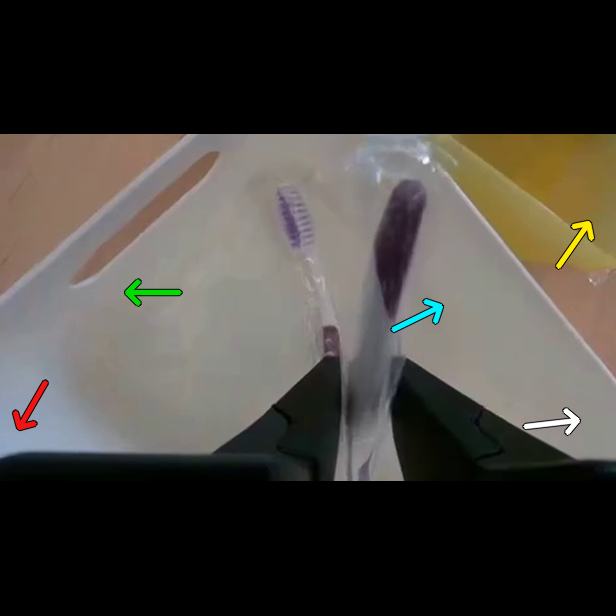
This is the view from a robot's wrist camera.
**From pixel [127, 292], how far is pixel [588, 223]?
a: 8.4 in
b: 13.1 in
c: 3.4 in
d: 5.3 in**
a: 8.4 in

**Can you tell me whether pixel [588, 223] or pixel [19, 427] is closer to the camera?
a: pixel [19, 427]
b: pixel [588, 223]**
a: pixel [19, 427]

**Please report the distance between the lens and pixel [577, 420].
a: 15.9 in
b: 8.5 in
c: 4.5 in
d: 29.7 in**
b: 8.5 in

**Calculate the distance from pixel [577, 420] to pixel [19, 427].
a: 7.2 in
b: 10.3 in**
b: 10.3 in

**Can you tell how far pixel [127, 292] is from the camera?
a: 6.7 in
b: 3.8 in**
a: 6.7 in

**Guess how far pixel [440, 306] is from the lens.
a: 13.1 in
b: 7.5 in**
b: 7.5 in

